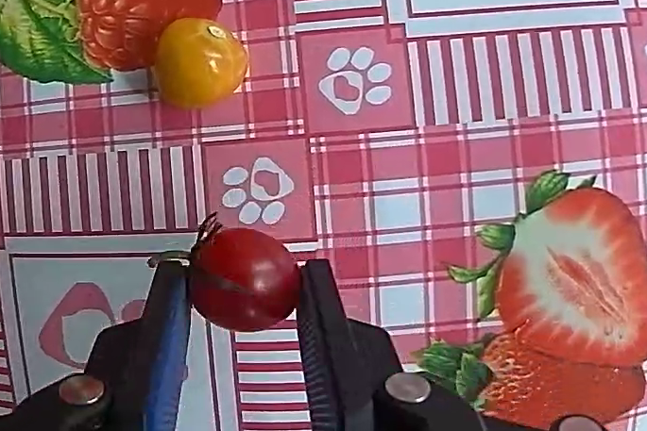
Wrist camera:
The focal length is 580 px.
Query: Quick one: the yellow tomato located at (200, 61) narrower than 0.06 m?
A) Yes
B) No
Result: A
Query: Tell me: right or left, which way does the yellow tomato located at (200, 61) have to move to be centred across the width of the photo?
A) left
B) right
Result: B
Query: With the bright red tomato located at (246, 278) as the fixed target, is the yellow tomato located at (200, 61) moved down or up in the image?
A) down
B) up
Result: A
